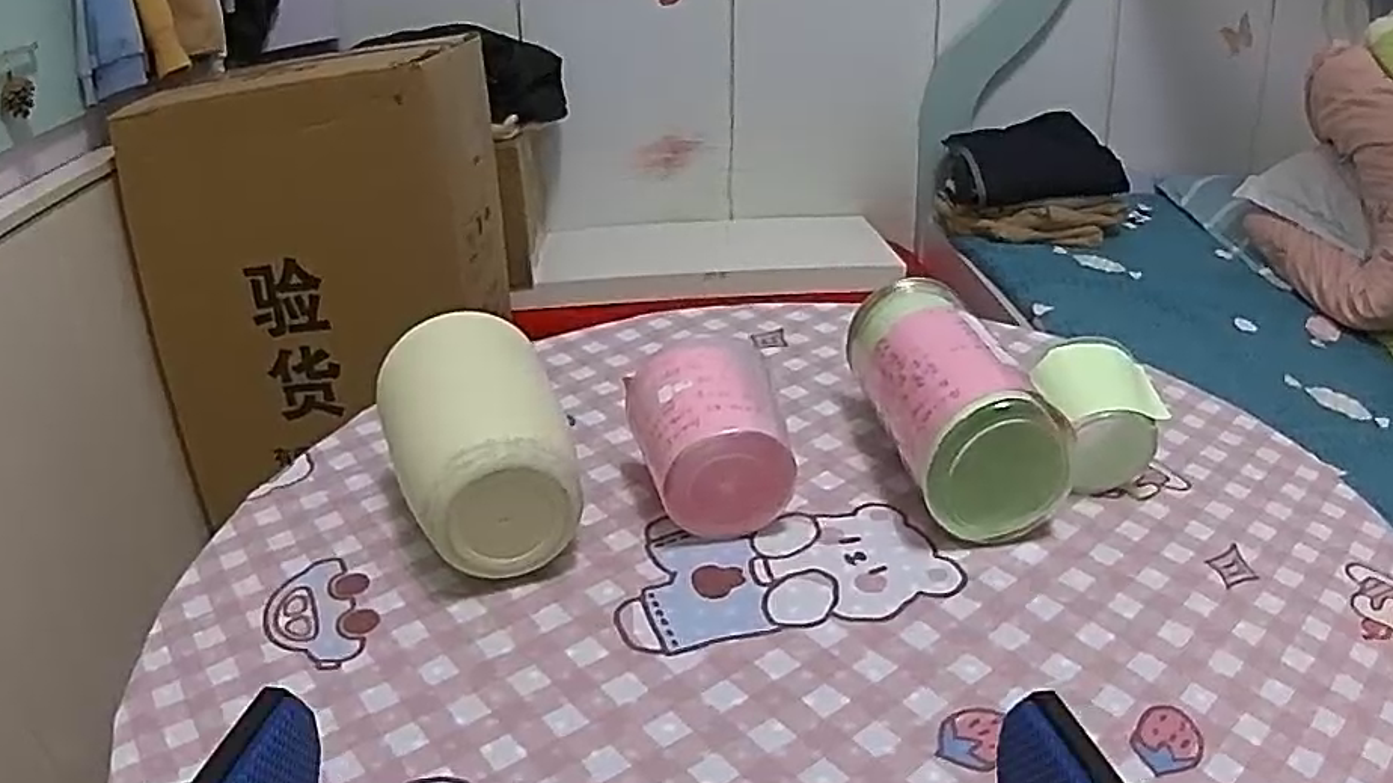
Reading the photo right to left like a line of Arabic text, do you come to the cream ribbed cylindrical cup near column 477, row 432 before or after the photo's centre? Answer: after
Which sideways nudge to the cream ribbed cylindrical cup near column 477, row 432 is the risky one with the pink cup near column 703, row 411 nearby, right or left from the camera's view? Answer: right
